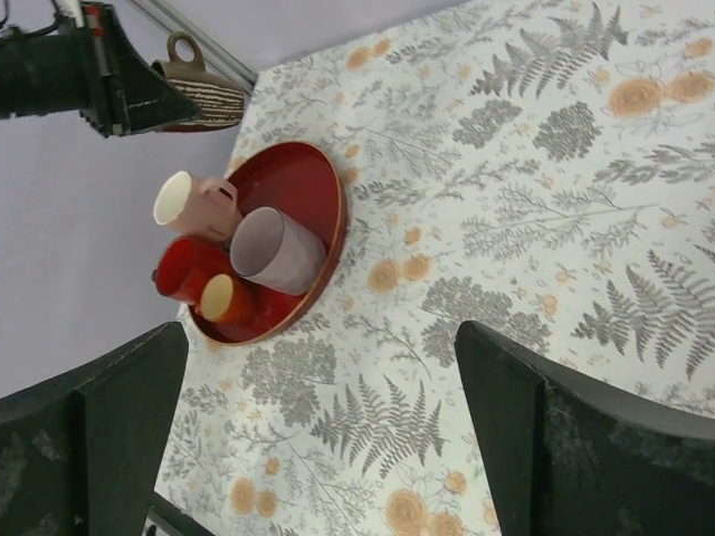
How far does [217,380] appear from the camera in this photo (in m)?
0.65

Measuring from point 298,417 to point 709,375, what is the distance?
0.38 meters

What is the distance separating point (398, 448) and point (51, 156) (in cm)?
60.1

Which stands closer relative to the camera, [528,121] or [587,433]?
[587,433]

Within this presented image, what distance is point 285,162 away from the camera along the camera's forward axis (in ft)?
2.35

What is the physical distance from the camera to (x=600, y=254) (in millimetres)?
420

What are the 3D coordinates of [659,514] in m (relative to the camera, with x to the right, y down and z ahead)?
(0.039, 0.032, 0.064)

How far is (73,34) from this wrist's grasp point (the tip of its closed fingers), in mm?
342

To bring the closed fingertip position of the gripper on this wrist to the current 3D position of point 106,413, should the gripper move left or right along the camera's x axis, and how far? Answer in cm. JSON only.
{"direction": "left", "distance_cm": 3.9}

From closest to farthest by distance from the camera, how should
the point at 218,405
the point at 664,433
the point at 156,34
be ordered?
1. the point at 664,433
2. the point at 218,405
3. the point at 156,34

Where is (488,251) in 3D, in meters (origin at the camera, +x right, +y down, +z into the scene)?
(0.126, -0.016, 0.480)

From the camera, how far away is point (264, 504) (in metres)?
0.53

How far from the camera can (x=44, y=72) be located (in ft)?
1.12

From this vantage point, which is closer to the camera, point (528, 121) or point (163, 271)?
point (528, 121)

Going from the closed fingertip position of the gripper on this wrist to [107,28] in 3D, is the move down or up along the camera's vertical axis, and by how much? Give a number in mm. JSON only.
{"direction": "up", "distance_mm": 204}

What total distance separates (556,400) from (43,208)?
0.74m

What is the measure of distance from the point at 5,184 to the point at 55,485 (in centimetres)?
69.2

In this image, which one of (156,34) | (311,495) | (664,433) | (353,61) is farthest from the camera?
(156,34)

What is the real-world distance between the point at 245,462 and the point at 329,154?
16.33 inches

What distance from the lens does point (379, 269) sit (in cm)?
55.1

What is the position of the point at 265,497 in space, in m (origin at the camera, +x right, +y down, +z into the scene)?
(-0.104, 0.258, 0.532)

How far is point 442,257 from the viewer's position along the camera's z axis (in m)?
0.51

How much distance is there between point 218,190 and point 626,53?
49.7 cm

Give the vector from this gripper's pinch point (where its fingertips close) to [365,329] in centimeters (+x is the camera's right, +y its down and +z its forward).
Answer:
(2.0, 4.8, 38.4)

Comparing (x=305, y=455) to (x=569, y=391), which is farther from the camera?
(x=305, y=455)

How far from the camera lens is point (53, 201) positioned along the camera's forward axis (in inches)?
25.66

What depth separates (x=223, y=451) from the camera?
23.36 inches
